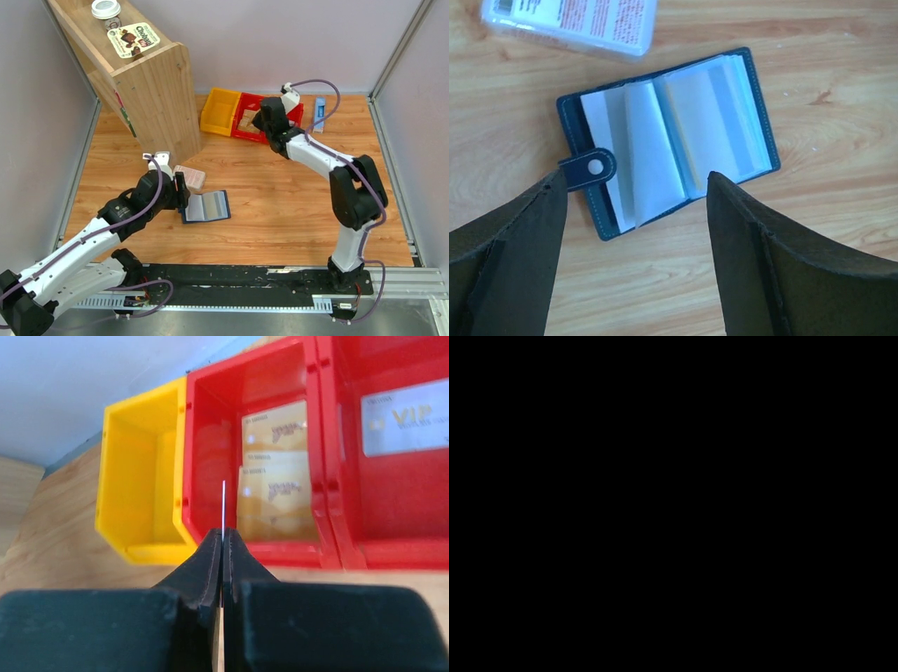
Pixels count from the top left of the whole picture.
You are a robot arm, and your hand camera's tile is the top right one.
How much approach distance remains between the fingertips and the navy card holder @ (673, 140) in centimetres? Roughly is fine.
9 cm
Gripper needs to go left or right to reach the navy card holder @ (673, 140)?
right
